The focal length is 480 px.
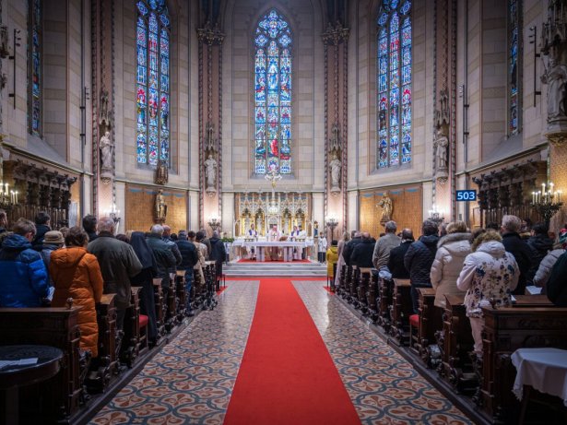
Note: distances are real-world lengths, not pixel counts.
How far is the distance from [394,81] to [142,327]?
62.4ft

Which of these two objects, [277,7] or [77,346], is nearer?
[77,346]

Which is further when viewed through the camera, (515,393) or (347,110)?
(347,110)

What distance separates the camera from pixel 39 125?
51.9ft

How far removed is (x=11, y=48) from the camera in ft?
40.8

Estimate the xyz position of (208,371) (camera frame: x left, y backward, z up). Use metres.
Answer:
(0.94, -5.97, -2.00)

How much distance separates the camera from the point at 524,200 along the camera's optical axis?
1247cm

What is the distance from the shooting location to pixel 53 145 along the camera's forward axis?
16038mm

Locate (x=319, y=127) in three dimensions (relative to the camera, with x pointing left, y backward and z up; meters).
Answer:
(-1.83, -24.37, 4.34)

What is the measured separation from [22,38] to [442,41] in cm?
1516

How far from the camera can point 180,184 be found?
22477mm

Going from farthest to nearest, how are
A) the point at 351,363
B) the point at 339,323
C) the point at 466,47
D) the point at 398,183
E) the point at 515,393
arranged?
the point at 398,183, the point at 466,47, the point at 339,323, the point at 351,363, the point at 515,393

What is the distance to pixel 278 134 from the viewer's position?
24.9 meters

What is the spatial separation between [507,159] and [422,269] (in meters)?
8.94

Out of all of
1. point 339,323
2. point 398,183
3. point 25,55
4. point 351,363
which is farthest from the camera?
point 398,183

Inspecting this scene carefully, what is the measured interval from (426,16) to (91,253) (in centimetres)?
1963

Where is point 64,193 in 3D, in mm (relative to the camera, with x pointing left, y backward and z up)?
(6994, -15064, 620)

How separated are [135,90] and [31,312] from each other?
18.6m

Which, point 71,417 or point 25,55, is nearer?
point 71,417

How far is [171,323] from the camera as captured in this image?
26.5ft

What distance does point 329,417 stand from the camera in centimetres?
448

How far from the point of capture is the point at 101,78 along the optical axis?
18631mm

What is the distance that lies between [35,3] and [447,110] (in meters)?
15.3
